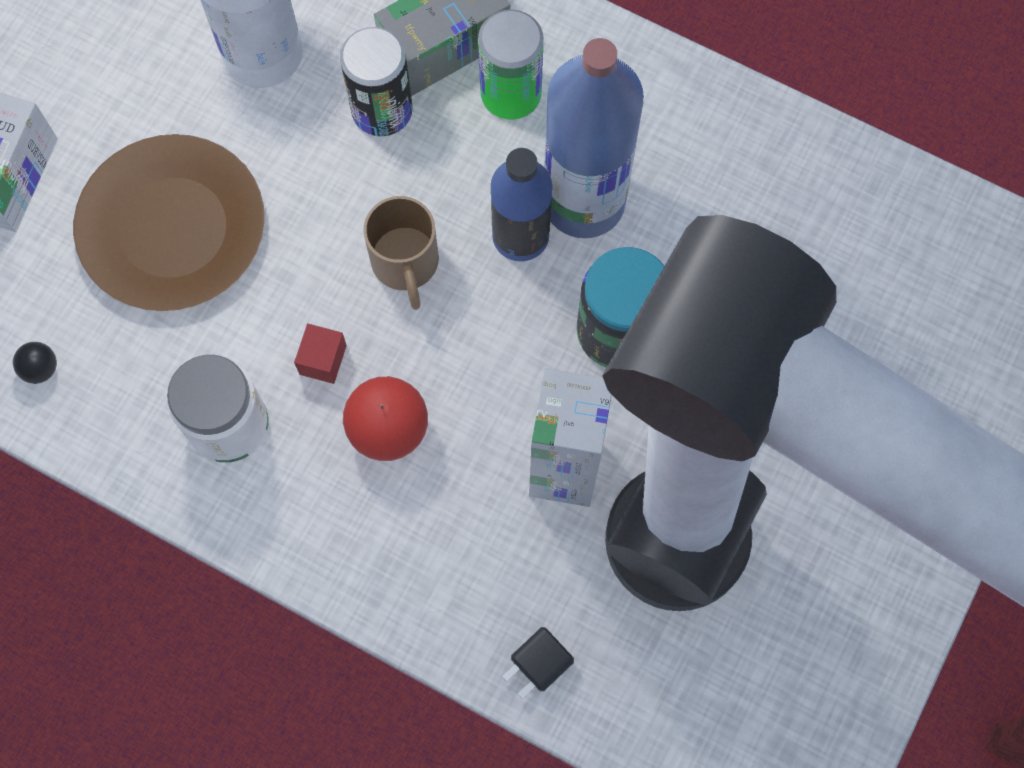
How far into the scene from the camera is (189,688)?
231.1 cm

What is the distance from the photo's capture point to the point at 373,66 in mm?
1538

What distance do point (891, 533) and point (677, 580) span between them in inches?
10.31

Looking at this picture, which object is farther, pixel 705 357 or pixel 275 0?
pixel 275 0

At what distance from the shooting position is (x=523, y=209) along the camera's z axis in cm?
148.6

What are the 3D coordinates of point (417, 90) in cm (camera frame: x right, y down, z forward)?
(-10.2, -31.6, 165.9)

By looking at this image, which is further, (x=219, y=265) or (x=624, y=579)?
(x=219, y=265)

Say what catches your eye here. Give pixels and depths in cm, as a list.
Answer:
- mug [399, 240]: 161.1 cm
- bottle [521, 206]: 148.3 cm

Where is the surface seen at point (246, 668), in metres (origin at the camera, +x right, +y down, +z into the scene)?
(-0.399, 0.428, 2.320)

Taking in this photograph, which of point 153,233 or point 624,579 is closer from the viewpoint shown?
point 624,579

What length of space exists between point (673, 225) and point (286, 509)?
0.497m

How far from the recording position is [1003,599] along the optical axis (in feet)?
7.708

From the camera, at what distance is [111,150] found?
164.5cm

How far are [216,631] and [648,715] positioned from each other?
3.413 ft

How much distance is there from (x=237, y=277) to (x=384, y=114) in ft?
0.744

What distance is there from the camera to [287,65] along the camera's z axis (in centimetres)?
164.8

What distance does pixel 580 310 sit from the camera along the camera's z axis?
150.5cm

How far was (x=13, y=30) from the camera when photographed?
1687mm
